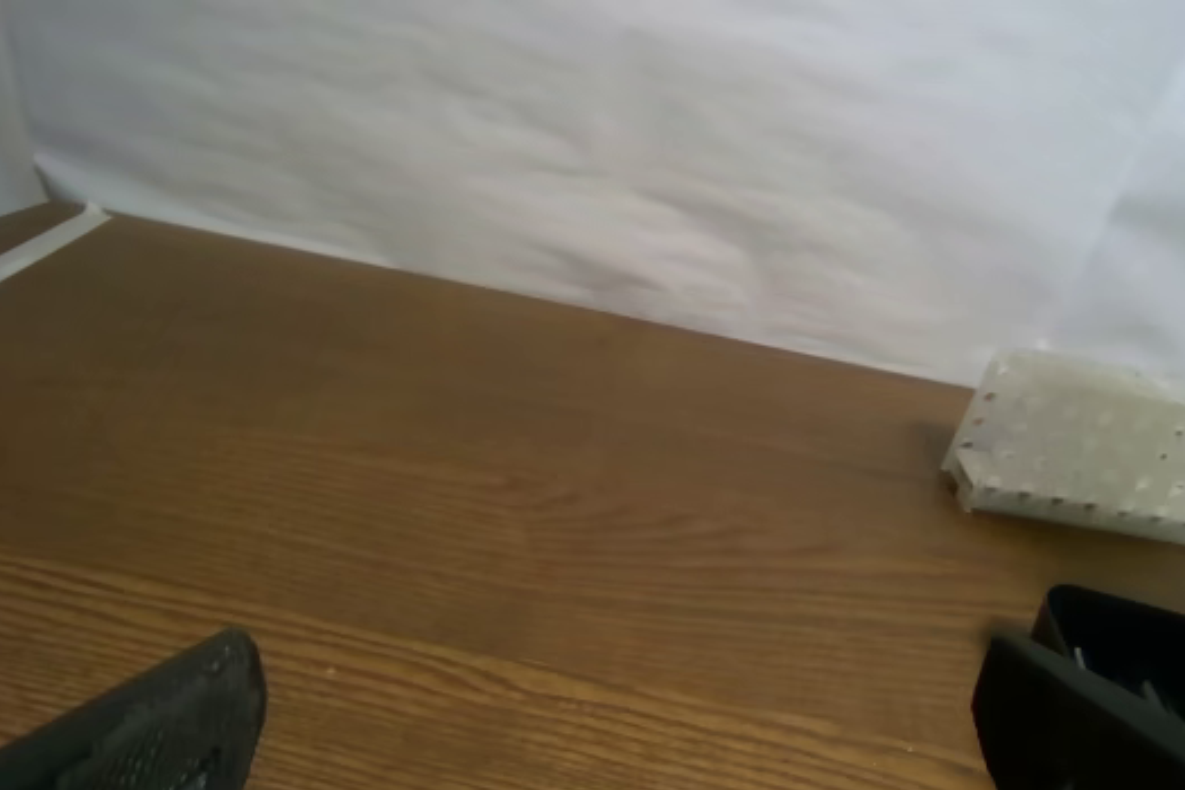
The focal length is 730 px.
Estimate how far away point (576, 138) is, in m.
0.57
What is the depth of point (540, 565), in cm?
35.9
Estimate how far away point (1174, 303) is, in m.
0.58
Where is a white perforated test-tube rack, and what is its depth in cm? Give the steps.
Pixel: (1089, 450)
Edge pixels: (1100, 525), (1128, 370)
Apparent span = sqrt((1128 - 1100)**2 + (525 - 370)**2) = 158 px
True span ~ 9.9 cm
Distance from the camera = focal length * true span / apparent span = 730 * 9.9 / 158 = 45.7 cm
